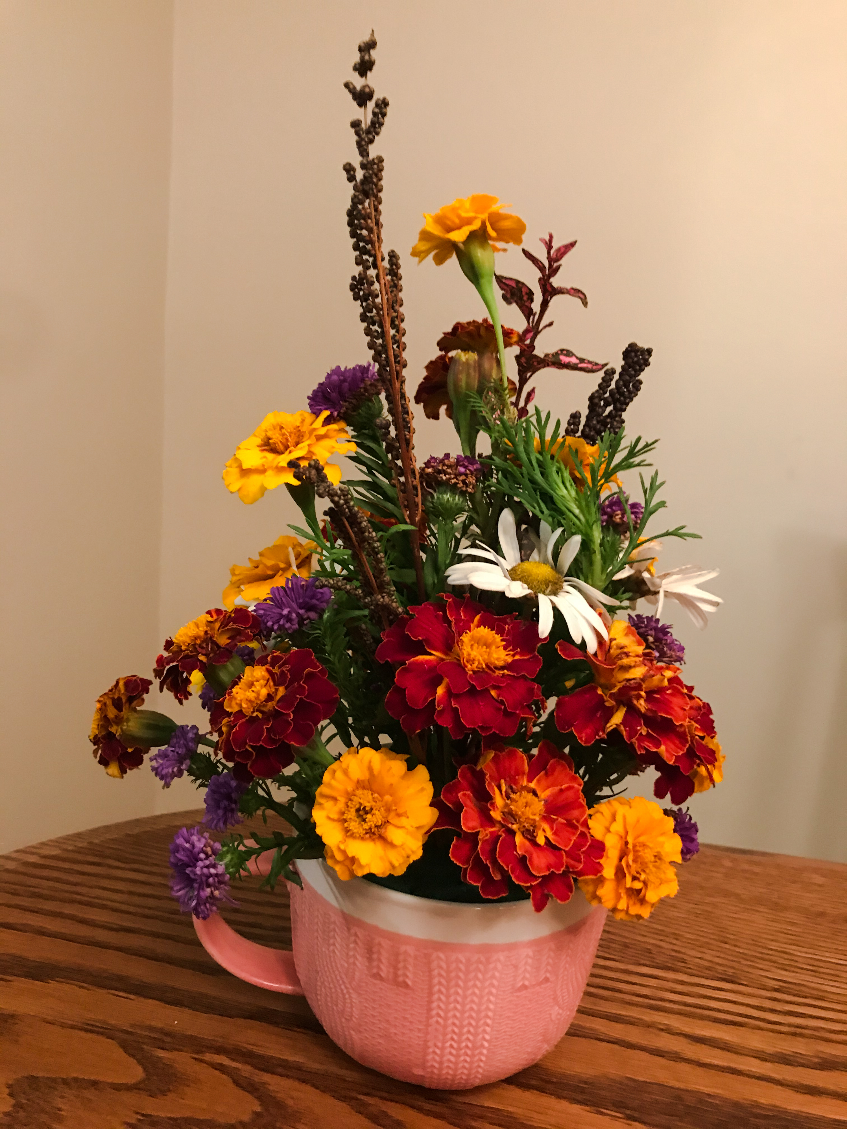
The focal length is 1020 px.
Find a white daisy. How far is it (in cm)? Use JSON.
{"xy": [537, 579], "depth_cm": 32.4}
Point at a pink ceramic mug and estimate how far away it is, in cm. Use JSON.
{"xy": [425, 975], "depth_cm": 32.9}
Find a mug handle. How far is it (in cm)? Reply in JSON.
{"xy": [249, 951], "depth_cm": 39.5}
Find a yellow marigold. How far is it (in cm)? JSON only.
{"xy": [283, 451], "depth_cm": 34.7}
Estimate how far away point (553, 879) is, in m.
0.302
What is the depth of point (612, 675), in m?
0.315
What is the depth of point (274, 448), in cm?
34.8
